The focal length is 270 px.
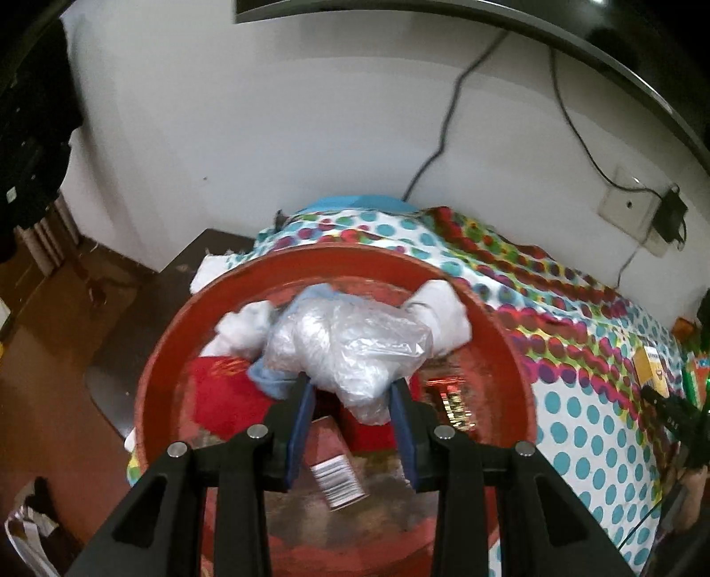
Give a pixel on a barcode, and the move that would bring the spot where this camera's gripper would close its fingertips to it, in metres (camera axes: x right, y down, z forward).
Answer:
[337, 470], offset (-0.008, 0.070, 0.020)

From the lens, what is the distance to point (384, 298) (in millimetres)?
287

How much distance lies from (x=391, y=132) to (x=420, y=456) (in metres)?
0.380

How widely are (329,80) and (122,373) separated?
0.588 m

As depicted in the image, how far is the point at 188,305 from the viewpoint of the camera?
0.745ft

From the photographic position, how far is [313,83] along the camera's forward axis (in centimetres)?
29.3

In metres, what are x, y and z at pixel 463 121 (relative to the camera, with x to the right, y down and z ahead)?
(0.146, -0.237, 0.268)

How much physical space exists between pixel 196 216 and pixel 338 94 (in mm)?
515

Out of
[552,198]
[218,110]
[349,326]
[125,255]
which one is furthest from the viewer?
[125,255]

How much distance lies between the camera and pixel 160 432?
16.8 centimetres

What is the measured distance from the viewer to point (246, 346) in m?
0.211

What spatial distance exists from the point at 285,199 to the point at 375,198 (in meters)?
0.205

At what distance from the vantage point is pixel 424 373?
234 millimetres

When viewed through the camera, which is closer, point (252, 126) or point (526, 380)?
point (526, 380)

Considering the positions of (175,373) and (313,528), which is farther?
(175,373)

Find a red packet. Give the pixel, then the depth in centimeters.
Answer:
(221, 391), 16.6 centimeters

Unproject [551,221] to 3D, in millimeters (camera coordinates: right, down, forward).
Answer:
(296, -125, 305)

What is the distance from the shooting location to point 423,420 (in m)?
0.084

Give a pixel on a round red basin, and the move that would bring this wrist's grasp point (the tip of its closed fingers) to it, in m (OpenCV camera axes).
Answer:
[501, 355], offset (0.137, 0.010, 0.086)

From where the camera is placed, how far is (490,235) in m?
0.359

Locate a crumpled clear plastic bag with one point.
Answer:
(350,350)
